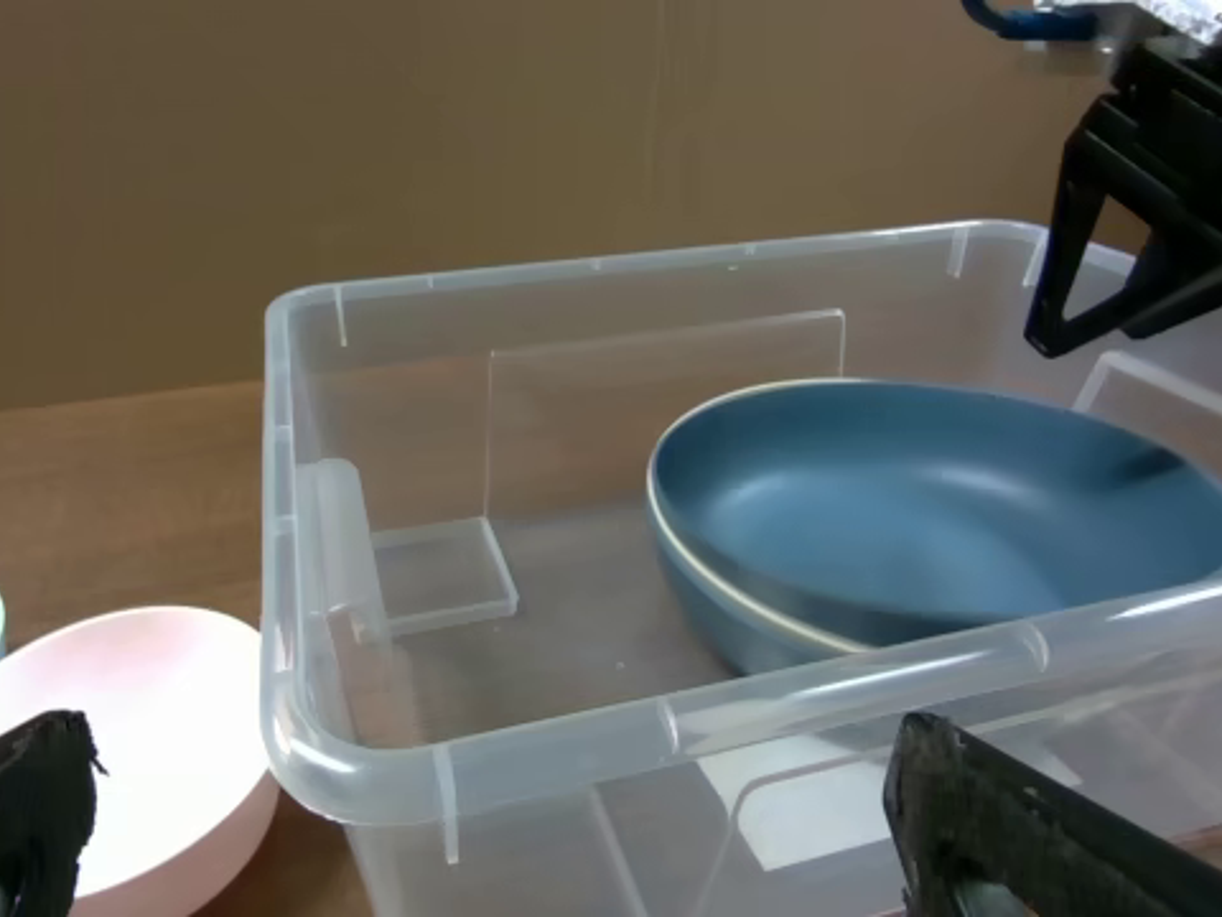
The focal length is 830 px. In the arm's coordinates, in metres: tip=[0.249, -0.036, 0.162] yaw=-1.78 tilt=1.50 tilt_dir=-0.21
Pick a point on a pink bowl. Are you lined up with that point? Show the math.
Pink bowl: at (146, 666)
Where the gripper would land if lowered vertically: below the image
Gap right in the image ~ -0.136 m
Gap up in the image ~ 0.165 m
Image right, in the arm's axes = (cos(yaw), sin(yaw)) = (cos(-1.78), sin(-1.78)) = (-0.208, -0.978)
Image up, in the arm's axes = (-sin(yaw), cos(yaw)) = (0.978, -0.208)
Move = gap right * image right + gap up * image up = -0.136 * (-0.208, -0.978) + 0.165 * (0.978, -0.208) = (0.190, 0.099) m
Goal = tip + move = (0.249, -0.036) + (0.190, 0.099) = (0.439, 0.063) m
Length of the move = sqrt(0.190**2 + 0.099**2) = 0.214 m
Lined up (within 0.02 m)? 0.214 >= 0.02, so no
